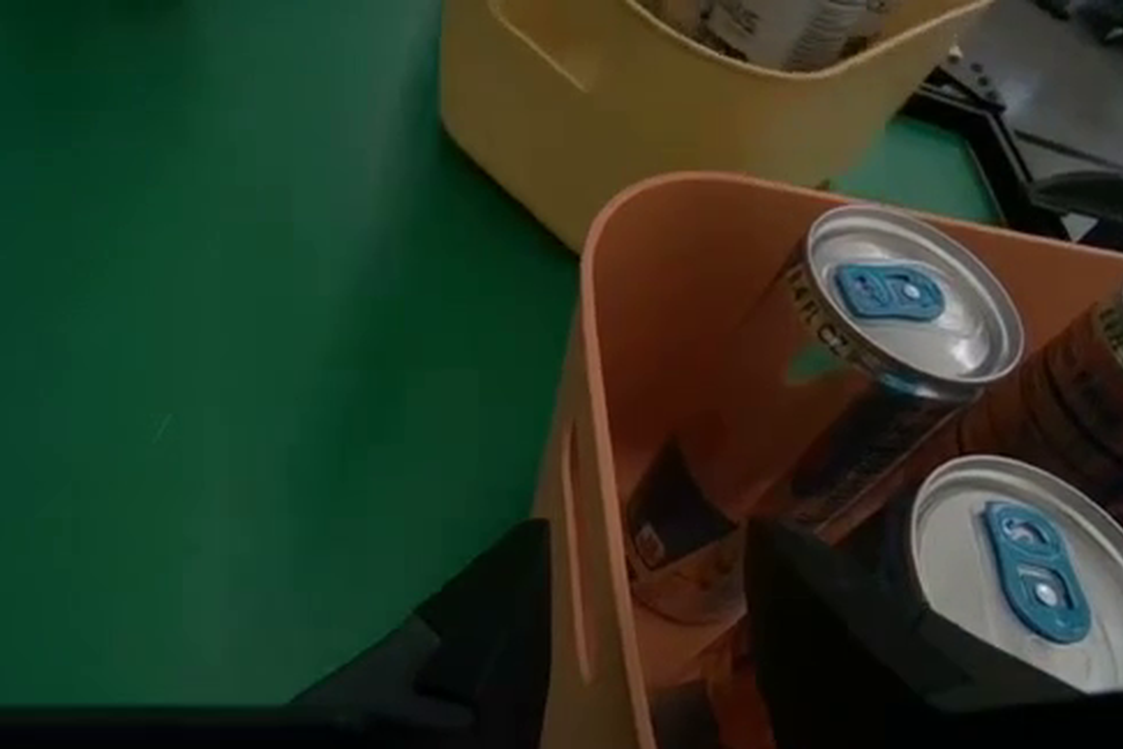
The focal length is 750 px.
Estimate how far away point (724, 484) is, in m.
0.197
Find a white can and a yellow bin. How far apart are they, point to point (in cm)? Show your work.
White can: pixel (754, 38), depth: about 28.1 cm
Yellow bin: pixel (590, 102), depth: about 27.3 cm
Offset in the image plane: about 6.9 cm
Depth offset = 28.1 - 27.3 = 0.8 cm
Distance = sqrt(offset in the image plane^2 + depth offset^2) = sqrt(6.9^2 + 0.8^2) = 6.9 cm
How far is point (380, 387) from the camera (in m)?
0.274
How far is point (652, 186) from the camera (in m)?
0.183
